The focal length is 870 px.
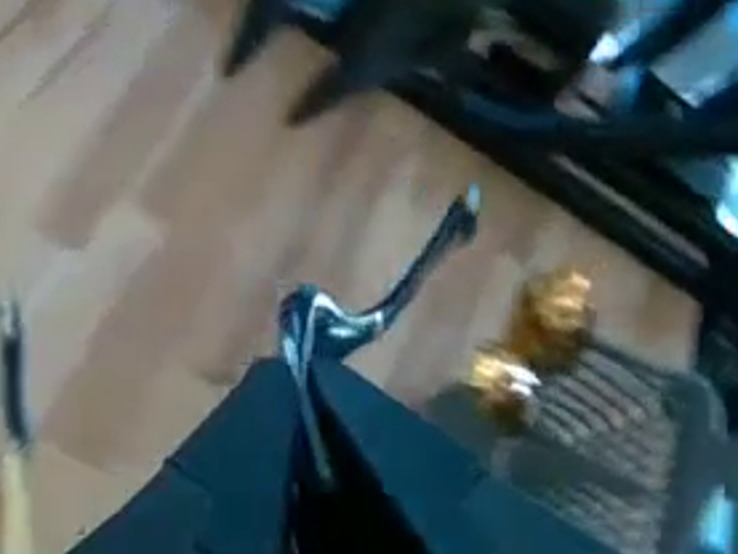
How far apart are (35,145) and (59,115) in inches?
1.19

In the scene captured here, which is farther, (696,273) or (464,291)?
(696,273)

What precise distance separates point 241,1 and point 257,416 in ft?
2.12

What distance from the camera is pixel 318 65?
27.16 inches

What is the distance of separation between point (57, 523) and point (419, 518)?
440 millimetres

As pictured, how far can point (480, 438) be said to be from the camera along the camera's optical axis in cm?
58.3

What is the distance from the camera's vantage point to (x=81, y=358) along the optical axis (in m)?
0.50

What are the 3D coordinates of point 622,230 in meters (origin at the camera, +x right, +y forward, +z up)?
(0.201, 0.747, 0.039)

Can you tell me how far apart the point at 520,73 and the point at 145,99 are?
32.0 centimetres

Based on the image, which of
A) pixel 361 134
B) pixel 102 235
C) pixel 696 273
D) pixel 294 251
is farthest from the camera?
pixel 696 273

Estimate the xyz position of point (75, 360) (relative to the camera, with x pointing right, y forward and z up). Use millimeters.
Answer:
(-175, 496, -50)

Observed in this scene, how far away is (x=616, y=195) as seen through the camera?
0.75 m

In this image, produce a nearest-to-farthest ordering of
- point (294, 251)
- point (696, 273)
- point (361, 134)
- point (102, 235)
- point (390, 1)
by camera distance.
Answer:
point (390, 1) < point (102, 235) < point (294, 251) < point (361, 134) < point (696, 273)

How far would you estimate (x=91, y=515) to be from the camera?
46.6cm

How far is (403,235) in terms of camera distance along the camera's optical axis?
2.154ft

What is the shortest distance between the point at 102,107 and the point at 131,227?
0.09 meters

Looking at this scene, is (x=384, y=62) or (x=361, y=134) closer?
(x=384, y=62)

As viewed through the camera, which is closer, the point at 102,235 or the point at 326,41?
the point at 102,235

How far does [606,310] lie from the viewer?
0.72m

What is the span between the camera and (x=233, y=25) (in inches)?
26.14

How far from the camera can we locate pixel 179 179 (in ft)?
1.91

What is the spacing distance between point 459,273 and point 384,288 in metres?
0.07

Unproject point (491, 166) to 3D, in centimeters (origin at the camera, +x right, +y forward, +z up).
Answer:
(9.7, 73.3, 9.1)
